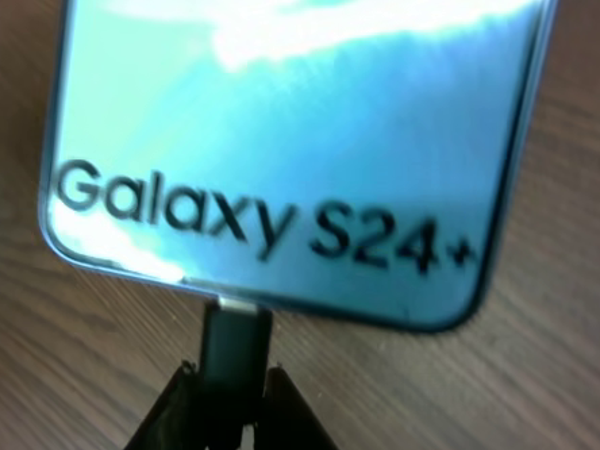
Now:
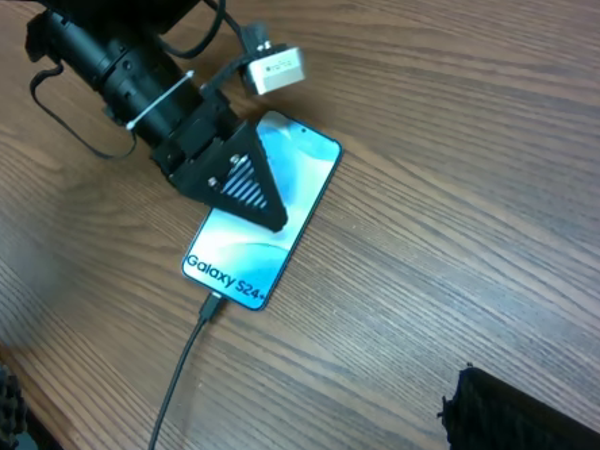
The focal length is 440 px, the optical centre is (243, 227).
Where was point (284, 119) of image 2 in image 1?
hidden
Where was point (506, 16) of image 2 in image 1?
out of view
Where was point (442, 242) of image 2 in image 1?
[519, 398]
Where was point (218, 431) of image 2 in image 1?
out of view
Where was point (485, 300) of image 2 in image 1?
out of view
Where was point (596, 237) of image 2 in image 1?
out of view
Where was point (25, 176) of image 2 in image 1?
out of view
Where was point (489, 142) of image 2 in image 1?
out of view
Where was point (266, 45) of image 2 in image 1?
moved
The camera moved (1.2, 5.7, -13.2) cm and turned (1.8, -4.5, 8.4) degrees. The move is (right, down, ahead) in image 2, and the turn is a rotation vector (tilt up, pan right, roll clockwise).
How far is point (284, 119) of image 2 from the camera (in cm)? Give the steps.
Same point in image 1: hidden, so can't triangulate
Depth by eye: about 39.6 cm
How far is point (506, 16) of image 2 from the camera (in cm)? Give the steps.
Same point in image 1: out of view, so can't triangulate
Depth by eye: about 36.1 cm
